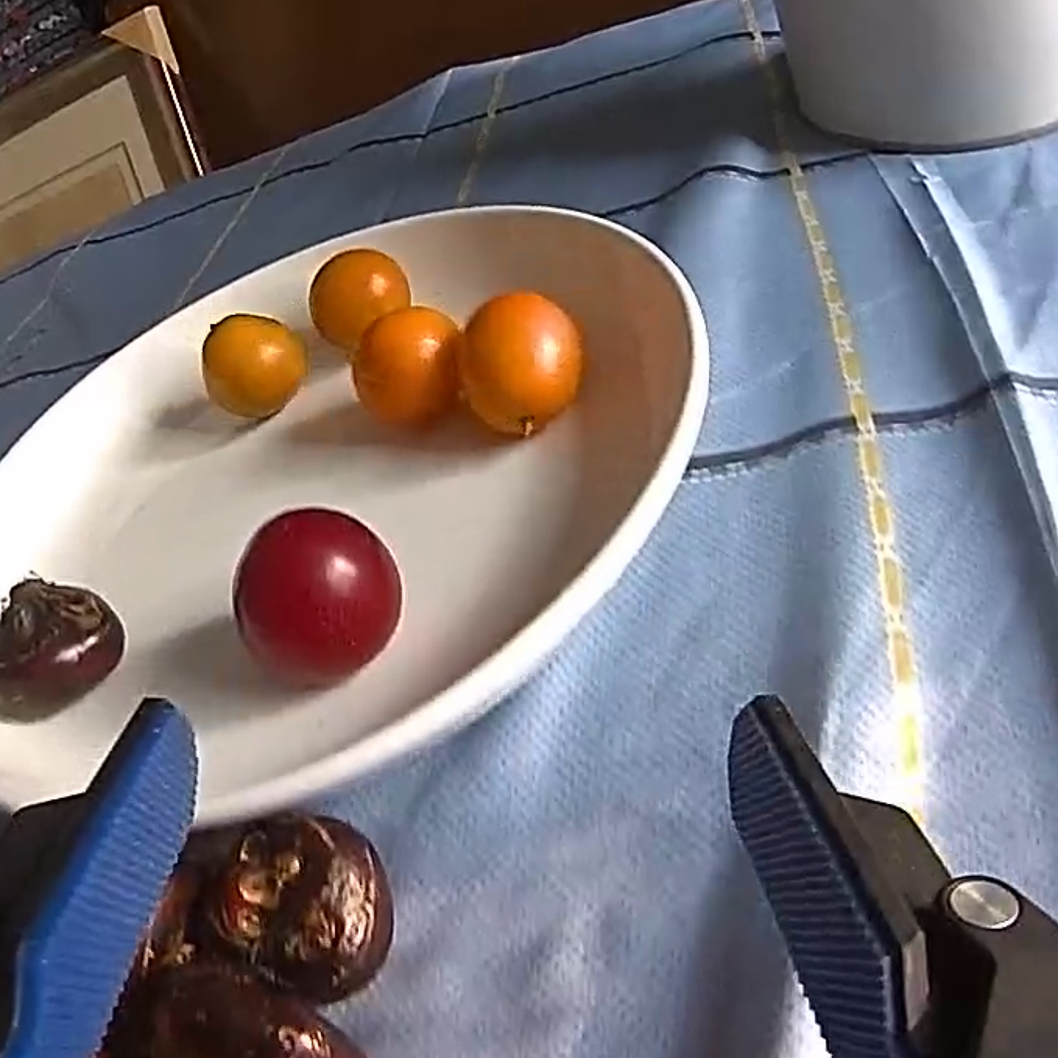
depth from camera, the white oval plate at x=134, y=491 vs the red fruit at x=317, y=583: farther
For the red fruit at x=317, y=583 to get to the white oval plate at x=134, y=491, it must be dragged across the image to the left.
